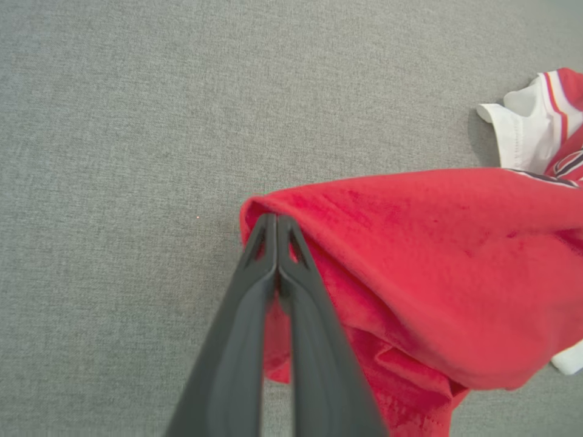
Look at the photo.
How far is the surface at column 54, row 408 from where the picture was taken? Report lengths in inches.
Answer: Relative to the camera, the surface at column 54, row 408 sits at a depth of 5.1 inches.
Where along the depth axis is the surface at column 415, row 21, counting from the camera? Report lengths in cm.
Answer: The surface at column 415, row 21 lies at roughly 24.5 centimetres from the camera.
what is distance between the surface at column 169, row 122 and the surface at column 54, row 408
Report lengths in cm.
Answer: Taking depth into account, the surface at column 169, row 122 and the surface at column 54, row 408 are 15.7 centimetres apart.
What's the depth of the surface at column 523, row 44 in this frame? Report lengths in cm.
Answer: In this image, the depth of the surface at column 523, row 44 is roughly 28.8 centimetres.
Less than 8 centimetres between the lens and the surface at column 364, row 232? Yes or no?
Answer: no
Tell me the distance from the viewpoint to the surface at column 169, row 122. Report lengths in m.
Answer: Along the camera's viewing axis, the surface at column 169, row 122 is 0.164 metres out.
